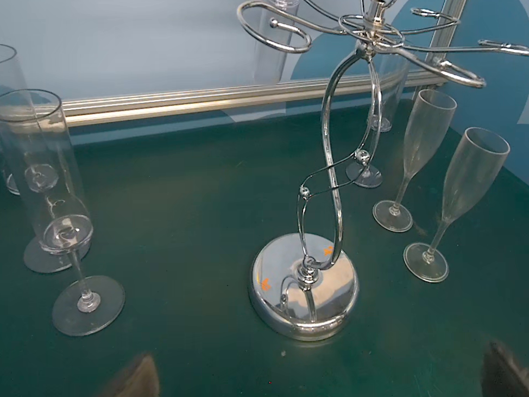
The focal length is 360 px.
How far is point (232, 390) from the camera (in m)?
0.37
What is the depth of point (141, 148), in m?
0.62
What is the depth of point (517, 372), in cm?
8.1
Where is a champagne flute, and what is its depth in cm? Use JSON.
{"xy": [481, 154], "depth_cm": 41.8}
